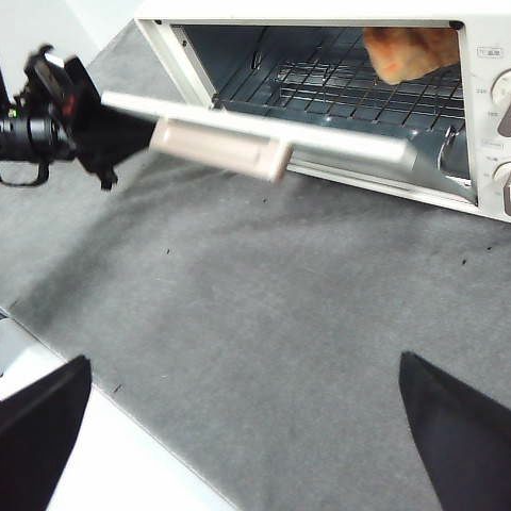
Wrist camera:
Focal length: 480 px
if the gripper stays where it is, does the bread at x=402, y=52 have to go left to line up with it? Answer yes or no.
yes
Considering only the image's vertical axis, to reach the bread at x=402, y=52, which way does the grey table cloth at x=244, y=311 need to move?
up
Using the grey table cloth at x=244, y=311 as the anchor, say whether the bread at x=402, y=52 is right or left of it in the image.
right
